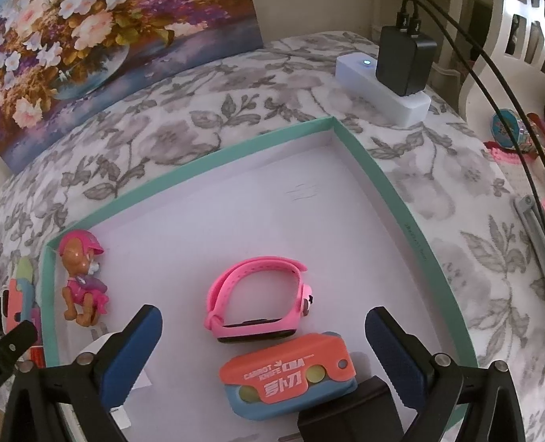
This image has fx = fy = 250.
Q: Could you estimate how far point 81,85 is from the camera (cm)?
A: 26
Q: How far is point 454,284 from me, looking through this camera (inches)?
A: 5
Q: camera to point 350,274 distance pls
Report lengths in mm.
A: 148
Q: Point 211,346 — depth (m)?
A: 0.14
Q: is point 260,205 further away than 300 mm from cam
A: nope
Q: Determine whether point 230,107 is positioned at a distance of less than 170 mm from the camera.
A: nope
